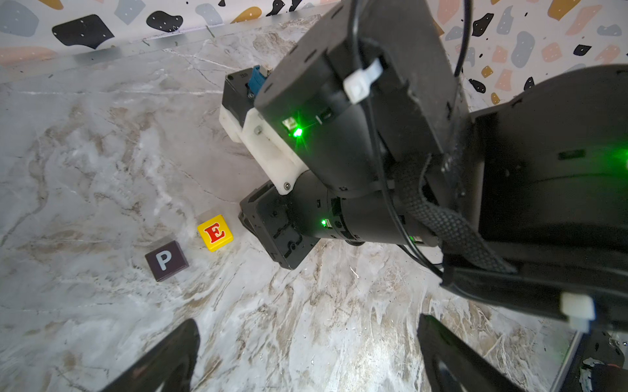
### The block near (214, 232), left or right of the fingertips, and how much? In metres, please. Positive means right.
-0.105

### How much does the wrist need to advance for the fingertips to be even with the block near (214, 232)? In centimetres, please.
14.2

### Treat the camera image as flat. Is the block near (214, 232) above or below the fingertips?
above

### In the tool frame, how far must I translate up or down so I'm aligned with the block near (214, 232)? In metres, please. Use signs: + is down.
0.048

